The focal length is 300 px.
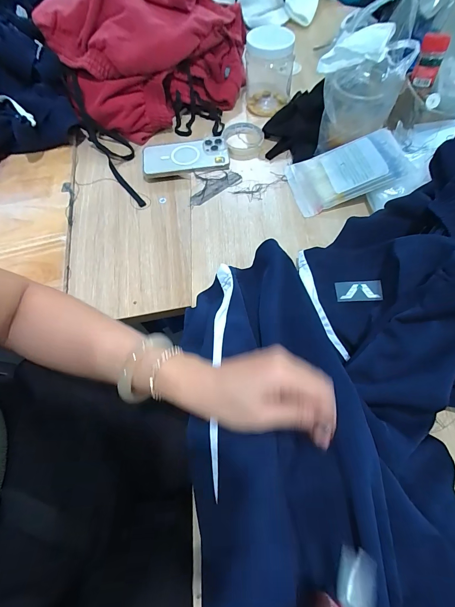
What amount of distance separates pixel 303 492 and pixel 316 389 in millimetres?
117

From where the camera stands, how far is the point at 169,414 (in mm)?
398

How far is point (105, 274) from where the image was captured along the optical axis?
19.62 inches

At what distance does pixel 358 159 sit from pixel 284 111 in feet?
0.862

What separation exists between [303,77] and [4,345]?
0.890 metres

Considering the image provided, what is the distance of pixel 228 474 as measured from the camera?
305mm

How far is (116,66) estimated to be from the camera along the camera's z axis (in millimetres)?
562

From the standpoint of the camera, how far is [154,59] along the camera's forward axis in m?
0.577

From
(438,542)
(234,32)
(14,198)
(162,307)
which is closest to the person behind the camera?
(438,542)

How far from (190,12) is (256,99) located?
18.9 cm

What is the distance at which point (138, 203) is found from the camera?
1.833 feet

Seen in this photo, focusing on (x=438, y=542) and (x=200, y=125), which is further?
(x=200, y=125)

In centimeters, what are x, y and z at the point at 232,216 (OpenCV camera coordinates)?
(1.1, -13.8, 47.6)

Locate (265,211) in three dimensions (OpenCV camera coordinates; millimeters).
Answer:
(64, -148, 477)

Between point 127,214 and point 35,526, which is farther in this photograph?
point 127,214

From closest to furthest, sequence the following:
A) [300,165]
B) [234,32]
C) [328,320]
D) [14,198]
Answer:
[328,320] → [300,165] → [14,198] → [234,32]

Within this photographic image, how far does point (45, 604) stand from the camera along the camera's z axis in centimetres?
25.9

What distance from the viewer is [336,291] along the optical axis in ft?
1.267

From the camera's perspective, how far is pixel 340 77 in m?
0.458

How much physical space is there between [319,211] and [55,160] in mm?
523

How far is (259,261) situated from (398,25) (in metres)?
0.393

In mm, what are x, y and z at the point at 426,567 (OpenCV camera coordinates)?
(177, 234, 247)

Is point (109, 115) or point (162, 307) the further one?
point (109, 115)
